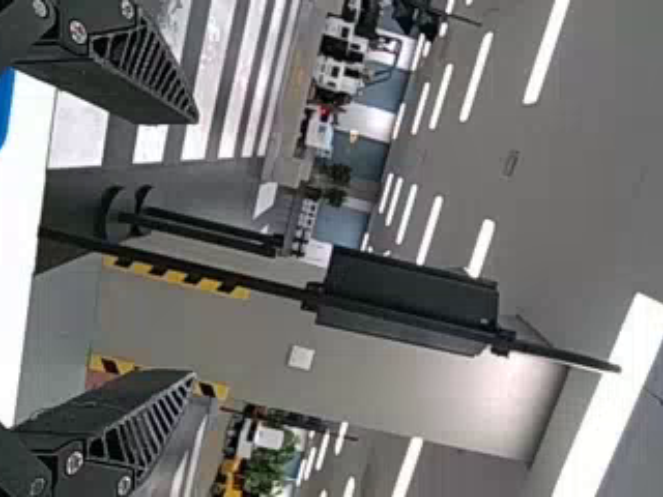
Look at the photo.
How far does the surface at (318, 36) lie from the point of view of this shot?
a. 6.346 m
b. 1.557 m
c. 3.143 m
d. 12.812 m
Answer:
a
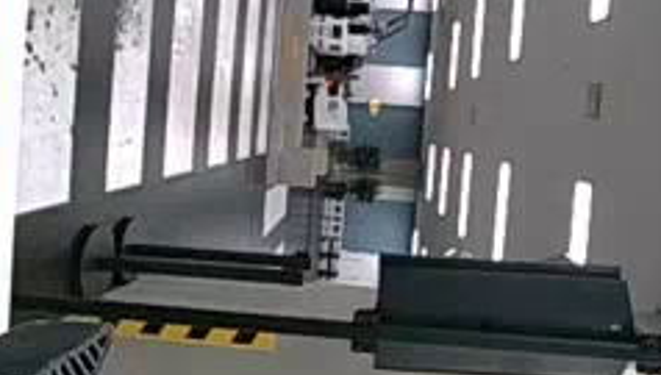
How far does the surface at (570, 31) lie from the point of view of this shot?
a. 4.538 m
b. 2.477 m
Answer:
a
